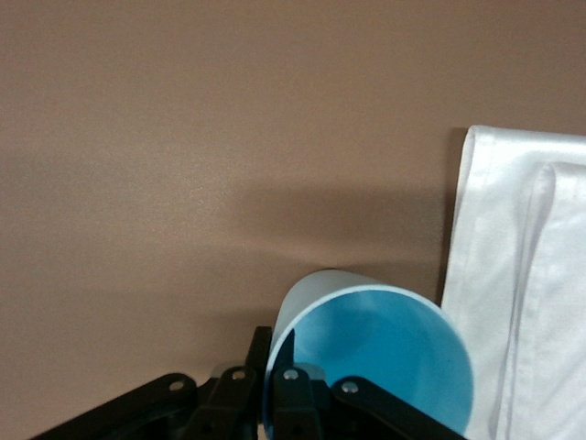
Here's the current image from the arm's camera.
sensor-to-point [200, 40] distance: 194 mm.
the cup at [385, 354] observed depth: 187 mm.
